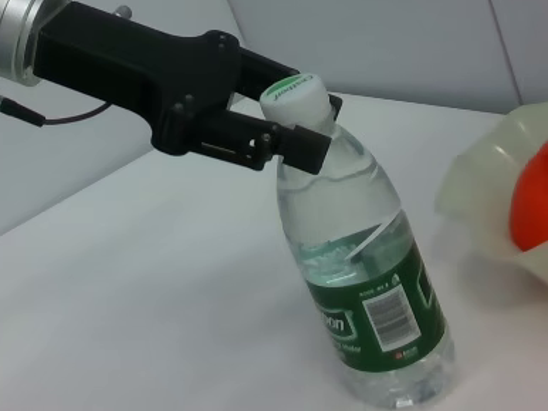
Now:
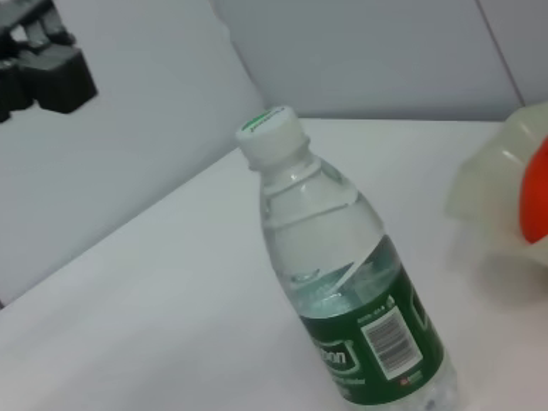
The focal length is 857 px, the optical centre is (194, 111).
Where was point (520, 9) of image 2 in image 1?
[529, 2]
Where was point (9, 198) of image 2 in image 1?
out of view
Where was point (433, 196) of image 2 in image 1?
[421, 184]
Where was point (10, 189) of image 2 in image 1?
out of view
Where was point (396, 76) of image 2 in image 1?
[394, 55]
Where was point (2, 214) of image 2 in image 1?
out of view
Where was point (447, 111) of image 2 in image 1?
[442, 96]
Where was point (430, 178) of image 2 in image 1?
[419, 165]
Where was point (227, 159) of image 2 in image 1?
hidden
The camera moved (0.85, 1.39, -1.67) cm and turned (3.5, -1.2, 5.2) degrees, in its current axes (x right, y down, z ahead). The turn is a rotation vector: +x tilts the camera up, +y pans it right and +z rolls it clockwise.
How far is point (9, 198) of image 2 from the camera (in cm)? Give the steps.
Same point in image 1: out of view, so can't triangulate
Depth ≈ 92.8 cm
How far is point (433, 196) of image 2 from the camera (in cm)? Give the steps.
Same point in image 1: (421, 184)
Lens distortion: small
Without the rotation = (421, 184) rotated by (-3.5, 1.2, -5.2) degrees = (450, 216)
Disparity in y = 216 − 196 = 20 px
Pixels from centre = 216 − 111 = 105 px
Depth = (focal length × move down − pixels from centre × move ahead) / disparity = (857 × 1.39 − 105 × (-1.67)) / 20 = (1191.23 − (-175.35)) / 20 = 1366.58 / 20 = 68.3 cm
